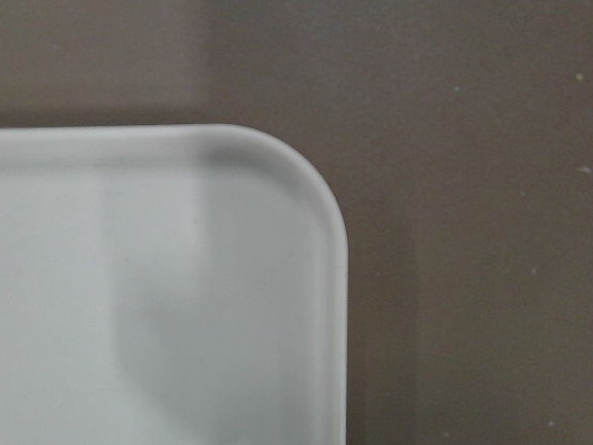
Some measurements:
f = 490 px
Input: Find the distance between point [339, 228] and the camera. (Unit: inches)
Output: 5.6 in.
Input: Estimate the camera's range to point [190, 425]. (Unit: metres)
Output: 0.153 m.
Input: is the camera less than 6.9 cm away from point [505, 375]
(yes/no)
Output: No.
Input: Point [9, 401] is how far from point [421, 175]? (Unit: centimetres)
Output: 14.9 cm.
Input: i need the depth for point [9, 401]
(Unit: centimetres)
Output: 15.6 cm.
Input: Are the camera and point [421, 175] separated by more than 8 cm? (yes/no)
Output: Yes.
